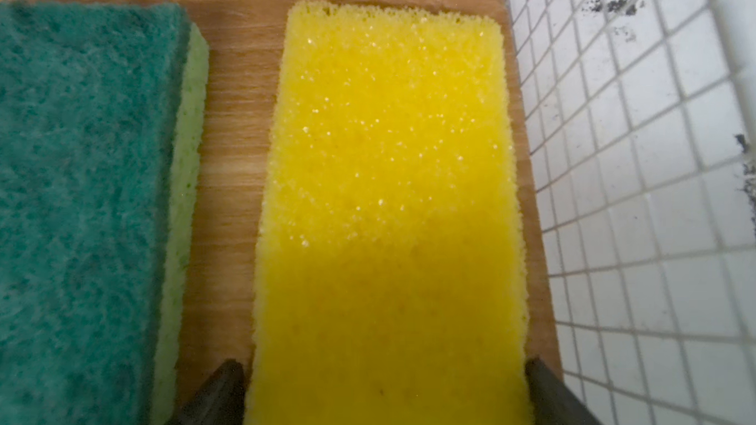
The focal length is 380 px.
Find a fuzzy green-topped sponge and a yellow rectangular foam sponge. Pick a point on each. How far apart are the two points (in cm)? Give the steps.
Fuzzy green-topped sponge: pixel (21, 236), depth ≈ 8.9 cm
Yellow rectangular foam sponge: pixel (388, 384), depth ≈ 8.5 cm
Difference in the image plane ≈ 9.2 cm
Depth difference = 8.9 - 8.5 = 0.4 cm
Straight-line distance = √(difference in the image plane² + depth difference²) = √(9.2² + 0.4²) = 9.2 cm
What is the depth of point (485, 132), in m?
0.107
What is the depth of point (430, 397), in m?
0.086
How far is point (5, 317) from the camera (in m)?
0.083
